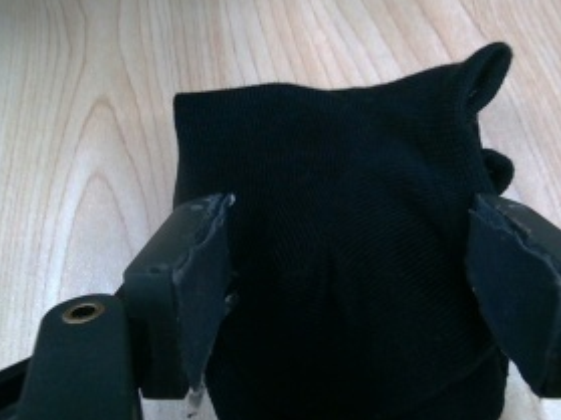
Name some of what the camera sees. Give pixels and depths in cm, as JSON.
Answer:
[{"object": "black sock", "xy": [340, 266], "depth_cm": 9.0}]

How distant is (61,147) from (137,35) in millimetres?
49

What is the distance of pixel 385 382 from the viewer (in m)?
0.08

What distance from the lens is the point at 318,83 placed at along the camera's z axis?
0.14 m

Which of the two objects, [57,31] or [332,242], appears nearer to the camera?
[332,242]

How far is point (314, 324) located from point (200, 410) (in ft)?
0.11

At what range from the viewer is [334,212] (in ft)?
0.31

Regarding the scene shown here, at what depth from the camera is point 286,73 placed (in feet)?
0.48

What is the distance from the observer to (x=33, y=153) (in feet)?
0.49

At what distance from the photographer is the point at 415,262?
0.09 m

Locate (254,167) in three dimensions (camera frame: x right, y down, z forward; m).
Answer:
(-0.006, -0.010, 0.102)

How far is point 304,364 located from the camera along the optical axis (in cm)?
8.9

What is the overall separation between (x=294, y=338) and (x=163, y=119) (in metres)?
0.09

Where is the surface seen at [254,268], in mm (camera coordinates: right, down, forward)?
(-5, 12, 95)

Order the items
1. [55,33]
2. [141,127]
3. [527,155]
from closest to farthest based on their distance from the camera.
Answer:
[527,155]
[141,127]
[55,33]

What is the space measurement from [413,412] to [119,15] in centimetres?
16.3

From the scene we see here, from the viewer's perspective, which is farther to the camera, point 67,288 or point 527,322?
point 67,288

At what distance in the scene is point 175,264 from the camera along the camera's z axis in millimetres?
68
